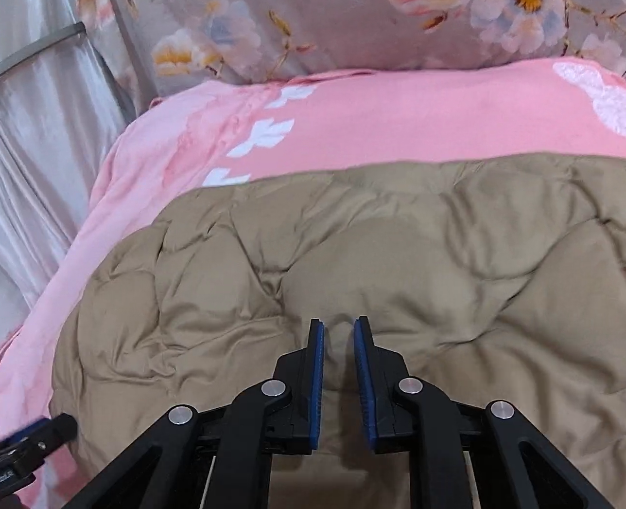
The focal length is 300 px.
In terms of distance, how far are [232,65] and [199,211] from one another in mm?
542

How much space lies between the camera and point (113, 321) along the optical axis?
6.77 inches

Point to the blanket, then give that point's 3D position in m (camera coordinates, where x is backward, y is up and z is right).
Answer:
[380, 123], at (-0.377, 0.178, 0.090)

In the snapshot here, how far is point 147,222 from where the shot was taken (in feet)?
1.345

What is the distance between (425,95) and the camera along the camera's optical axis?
385mm

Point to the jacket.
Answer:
(430, 269)

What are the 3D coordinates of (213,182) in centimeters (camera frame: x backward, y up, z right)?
(-40.7, 10.2, -14.3)

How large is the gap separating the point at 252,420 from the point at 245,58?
70.1 centimetres

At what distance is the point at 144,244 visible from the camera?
8.54 inches

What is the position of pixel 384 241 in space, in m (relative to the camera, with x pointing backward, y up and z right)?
(-0.142, 0.006, 0.034)

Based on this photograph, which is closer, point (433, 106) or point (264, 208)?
point (264, 208)

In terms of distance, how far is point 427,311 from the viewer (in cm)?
11.6

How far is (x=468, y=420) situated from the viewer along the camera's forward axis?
63mm

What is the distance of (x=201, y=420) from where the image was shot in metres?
0.066

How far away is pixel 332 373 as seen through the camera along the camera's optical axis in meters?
0.117

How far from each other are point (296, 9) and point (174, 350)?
581mm

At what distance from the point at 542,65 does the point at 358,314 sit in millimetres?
619

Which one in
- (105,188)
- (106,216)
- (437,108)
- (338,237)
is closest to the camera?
(338,237)

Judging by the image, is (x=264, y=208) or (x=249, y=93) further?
(x=249, y=93)
